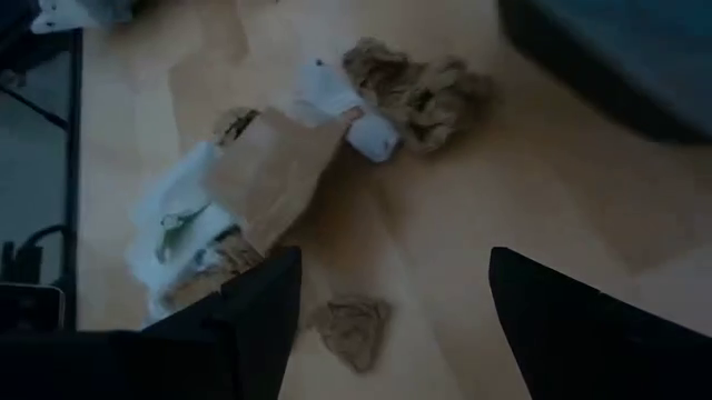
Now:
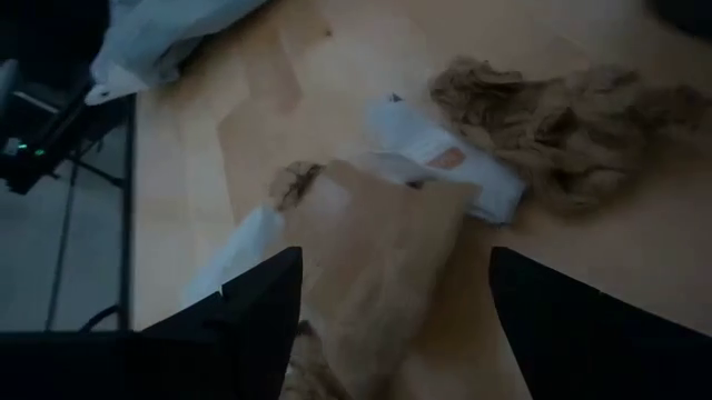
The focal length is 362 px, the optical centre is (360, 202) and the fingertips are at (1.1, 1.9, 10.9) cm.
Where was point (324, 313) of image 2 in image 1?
[247, 217]
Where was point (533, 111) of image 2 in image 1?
[413, 84]
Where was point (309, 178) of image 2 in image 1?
[248, 120]
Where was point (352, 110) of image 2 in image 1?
[287, 68]
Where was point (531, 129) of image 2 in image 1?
[405, 96]
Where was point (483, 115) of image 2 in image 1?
[377, 83]
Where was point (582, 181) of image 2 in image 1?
[431, 133]
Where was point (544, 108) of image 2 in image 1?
[420, 83]
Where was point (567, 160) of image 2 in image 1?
[422, 117]
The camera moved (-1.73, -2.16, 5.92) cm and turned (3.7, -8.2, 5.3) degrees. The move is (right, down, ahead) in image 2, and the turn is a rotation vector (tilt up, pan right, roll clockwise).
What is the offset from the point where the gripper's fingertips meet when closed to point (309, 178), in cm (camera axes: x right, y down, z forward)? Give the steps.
Match in image 1: (248, 120)
Lens distortion: small
Without the rotation = (248, 120) rotated by (-3.7, 8.2, -5.3) degrees = (298, 154)
Parallax in y = 154 − 178 = -24 px
Pixels from centre = 154 − 202 = -48 px
Depth = (focal length × move down − pixels from centre × move ahead) ÷ parallax = (362 × (-2.16) − (-48) × 5.92) ÷ (-24) = (-781.92 − (-284.16)) ÷ (-24) = -497.76 ÷ (-24) = 20.7 cm
Right of the camera = (x − centre x) × depth ÷ focal length = (309 − 360) × 20.7 ÷ 362 = -2.9 cm
Down from the camera = (y − centre y) × depth ÷ focal length = (178 − 202) × 20.7 ÷ 362 = -1.4 cm
From the fingertips = (right, down, depth) − fingertips = (-2.9, -1.4, 20.7) − (1.1, 1.9, 10.9) = (-4.0, -3.3, 9.8) cm
Between the fingers? no
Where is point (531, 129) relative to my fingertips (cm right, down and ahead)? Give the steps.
Match in image 1: (405, 96)
Lens distortion: small
Without the rotation = (405, 96) rotated by (-3.7, 8.2, -5.3) degrees = (448, 112)
Parallax in x = 448 − 531 = -83 px
Pixels from centre = 448 − 360 = 88 px
Depth = (focal length × move right − pixels from centre × move ahead) ÷ parallax = (362 × (-1.73) − 88 × 5.92) ÷ (-83) = (-626.26 − 520.96) ÷ (-83) = -1147.22 ÷ (-83) = 13.8 cm
Right of the camera = (x − centre x) × depth ÷ focal length = (531 − 360) × 13.8 ÷ 362 = 6.5 cm
Down from the camera = (y − centre y) × depth ÷ focal length = (129 − 202) × 13.8 ÷ 362 = -2.8 cm
From the fingertips = (right, down, depth) − fingertips = (6.5, -2.8, 13.8) − (1.1, 1.9, 10.9) = (5.4, -4.7, 2.9) cm
Between the fingers? no
